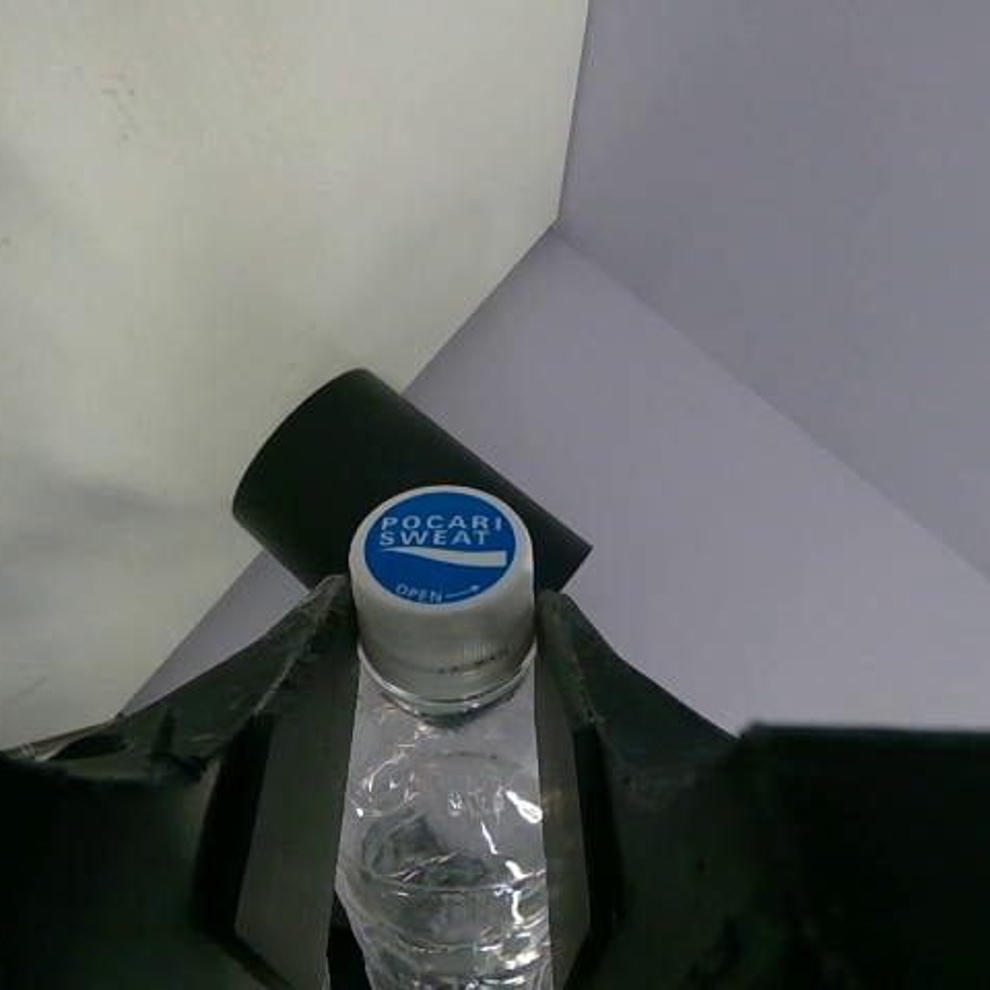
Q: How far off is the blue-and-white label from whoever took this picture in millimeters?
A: 135
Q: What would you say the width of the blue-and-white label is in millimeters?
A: 25
